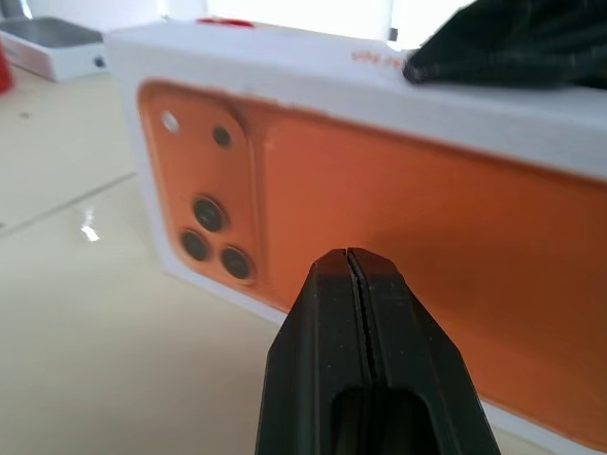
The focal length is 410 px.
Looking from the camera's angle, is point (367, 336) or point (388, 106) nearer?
point (367, 336)

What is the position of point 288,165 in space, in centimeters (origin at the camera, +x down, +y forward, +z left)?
(-1.7, 11.1, 0.4)

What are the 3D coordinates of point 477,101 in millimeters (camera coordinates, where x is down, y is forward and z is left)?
(-25, 80, -35)

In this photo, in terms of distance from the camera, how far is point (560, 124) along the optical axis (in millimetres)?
74

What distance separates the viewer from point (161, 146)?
13.4cm

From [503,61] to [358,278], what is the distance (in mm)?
54

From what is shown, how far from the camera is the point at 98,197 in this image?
0.219m

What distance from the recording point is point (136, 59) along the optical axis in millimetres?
120

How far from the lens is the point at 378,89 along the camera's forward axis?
0.289 ft

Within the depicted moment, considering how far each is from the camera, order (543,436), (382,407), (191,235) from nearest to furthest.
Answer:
1. (382,407)
2. (543,436)
3. (191,235)

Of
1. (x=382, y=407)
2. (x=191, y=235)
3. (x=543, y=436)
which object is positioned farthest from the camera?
(x=191, y=235)

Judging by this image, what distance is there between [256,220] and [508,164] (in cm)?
7.5

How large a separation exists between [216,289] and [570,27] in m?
0.135

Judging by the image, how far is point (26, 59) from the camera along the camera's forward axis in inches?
15.29

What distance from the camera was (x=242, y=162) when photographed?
12.0 centimetres

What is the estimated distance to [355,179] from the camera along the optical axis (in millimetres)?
100

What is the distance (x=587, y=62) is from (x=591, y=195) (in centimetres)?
2.9

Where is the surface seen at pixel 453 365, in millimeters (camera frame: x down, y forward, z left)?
(21, 61, -23)

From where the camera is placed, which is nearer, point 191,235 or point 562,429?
point 562,429

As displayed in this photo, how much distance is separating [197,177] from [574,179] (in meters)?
0.104

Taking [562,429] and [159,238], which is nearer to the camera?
[562,429]

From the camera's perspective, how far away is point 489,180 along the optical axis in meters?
0.082

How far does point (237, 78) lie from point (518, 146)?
0.227 ft
